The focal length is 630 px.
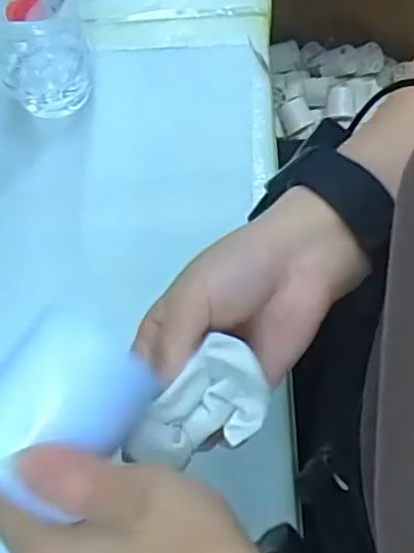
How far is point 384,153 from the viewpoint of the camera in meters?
0.28

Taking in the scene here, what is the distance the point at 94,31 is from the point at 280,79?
0.73m

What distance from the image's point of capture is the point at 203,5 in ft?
1.61

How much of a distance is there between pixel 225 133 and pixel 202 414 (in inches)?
10.45

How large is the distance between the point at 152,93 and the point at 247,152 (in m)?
0.09

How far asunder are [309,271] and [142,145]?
0.23 meters

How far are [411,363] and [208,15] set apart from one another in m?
0.40

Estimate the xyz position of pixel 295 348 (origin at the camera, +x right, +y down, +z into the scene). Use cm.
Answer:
(3.9, 3.1, 27.8)

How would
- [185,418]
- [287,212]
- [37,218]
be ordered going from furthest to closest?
[37,218]
[287,212]
[185,418]

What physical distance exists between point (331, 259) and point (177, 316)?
0.236 feet

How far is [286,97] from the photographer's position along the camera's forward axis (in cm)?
112.5

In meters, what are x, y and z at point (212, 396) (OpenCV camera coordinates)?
(0.002, 0.047, 0.249)

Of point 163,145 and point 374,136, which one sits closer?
point 374,136

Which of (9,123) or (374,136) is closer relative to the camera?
(374,136)

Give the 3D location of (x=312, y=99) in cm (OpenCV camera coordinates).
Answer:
(19.5, -32.9, 114.7)

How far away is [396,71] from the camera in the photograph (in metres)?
1.20

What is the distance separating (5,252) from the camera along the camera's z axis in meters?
0.43

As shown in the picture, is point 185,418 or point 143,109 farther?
point 143,109

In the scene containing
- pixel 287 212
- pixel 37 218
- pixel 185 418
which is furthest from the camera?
pixel 37 218

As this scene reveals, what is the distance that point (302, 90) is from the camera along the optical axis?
1.15 m

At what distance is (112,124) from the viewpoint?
18.08 inches

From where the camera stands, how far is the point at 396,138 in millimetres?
283

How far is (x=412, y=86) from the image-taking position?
11.61 inches
